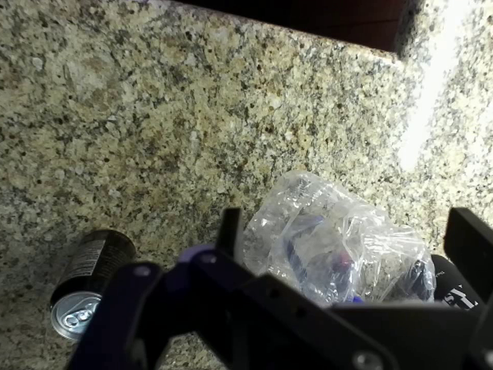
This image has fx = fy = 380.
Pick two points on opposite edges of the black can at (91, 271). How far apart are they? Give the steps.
True size ≈ 12.4 cm
Opposite edges: (53, 328), (119, 232)
Apparent size = √((119 - 53)² + (328 - 232)²) = 116 px
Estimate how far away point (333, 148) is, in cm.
47.7
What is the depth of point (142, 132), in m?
0.419
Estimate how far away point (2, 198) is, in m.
0.410
